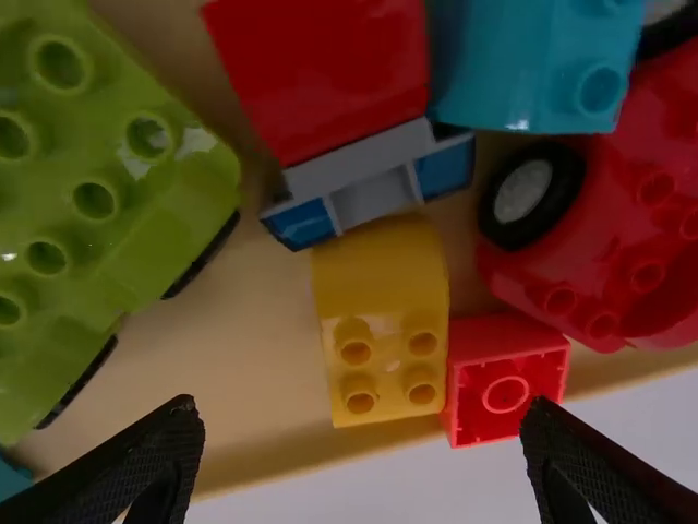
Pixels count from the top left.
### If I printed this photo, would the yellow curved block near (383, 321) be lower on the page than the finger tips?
No

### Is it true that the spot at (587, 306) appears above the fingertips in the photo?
Yes

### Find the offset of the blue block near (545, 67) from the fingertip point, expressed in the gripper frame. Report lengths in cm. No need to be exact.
Right: 3 centimeters, up: 7 centimeters, forward: 1 centimeter

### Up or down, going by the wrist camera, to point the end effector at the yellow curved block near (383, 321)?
Up

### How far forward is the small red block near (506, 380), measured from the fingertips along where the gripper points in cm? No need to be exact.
2 centimeters

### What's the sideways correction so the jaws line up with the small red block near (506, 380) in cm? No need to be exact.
Right: 4 centimeters

